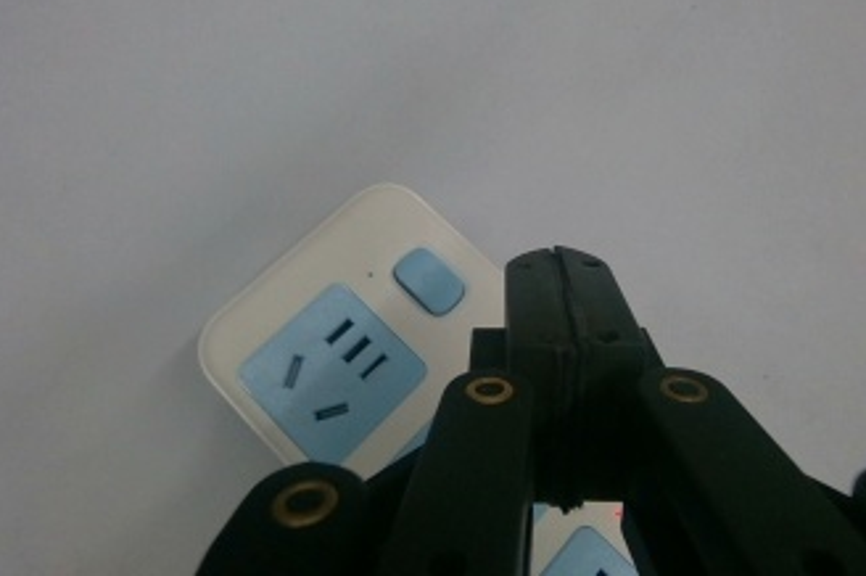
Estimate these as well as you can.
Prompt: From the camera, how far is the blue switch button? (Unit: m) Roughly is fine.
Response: 0.15m.

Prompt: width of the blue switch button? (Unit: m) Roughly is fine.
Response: 0.01m.

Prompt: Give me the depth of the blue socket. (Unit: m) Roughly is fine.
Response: 0.14m.

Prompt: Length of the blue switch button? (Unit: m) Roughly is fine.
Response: 0.02m.

